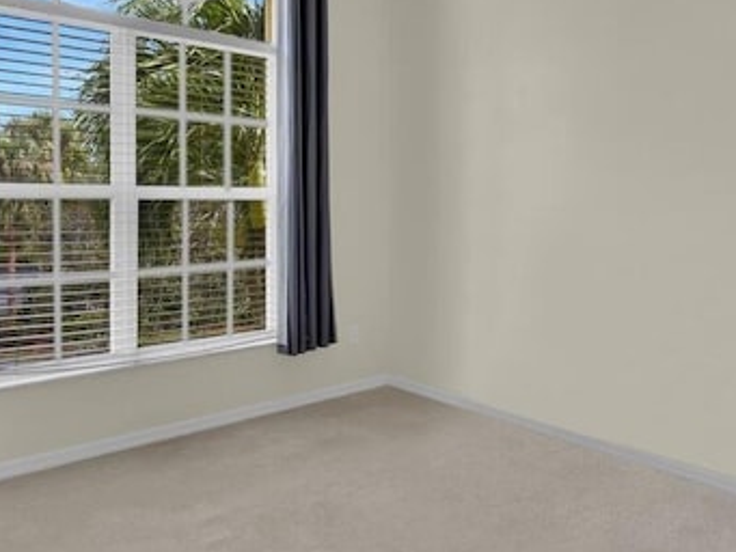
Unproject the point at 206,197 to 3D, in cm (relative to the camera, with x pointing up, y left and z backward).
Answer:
(43, 86, -359)

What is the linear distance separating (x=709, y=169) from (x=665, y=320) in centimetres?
67

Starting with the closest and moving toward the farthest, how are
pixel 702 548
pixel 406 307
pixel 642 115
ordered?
pixel 702 548
pixel 642 115
pixel 406 307

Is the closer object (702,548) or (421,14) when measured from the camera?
(702,548)

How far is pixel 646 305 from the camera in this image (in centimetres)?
307

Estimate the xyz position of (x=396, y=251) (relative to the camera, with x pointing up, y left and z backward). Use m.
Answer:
(0.17, -0.17, -4.34)

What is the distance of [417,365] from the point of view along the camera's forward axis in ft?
14.0

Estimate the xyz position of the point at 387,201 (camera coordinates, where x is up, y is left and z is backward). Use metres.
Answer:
(0.49, -0.12, -4.34)

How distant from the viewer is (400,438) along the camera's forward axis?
3475 mm

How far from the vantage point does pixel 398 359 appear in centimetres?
439

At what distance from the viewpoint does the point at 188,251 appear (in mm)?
3560

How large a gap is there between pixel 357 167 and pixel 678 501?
95.8 inches

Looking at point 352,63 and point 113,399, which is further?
point 352,63

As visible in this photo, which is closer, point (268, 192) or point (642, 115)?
point (642, 115)

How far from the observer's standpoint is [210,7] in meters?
3.54

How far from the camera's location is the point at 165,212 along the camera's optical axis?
11.3 feet

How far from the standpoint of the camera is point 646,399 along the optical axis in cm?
311

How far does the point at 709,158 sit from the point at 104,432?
2.95 metres

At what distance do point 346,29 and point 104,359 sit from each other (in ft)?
7.59

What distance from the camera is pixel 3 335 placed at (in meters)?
3.02

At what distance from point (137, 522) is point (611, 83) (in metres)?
2.72

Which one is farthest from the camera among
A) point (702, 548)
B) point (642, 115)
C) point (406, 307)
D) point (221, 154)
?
point (406, 307)

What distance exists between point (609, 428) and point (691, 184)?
1183 millimetres
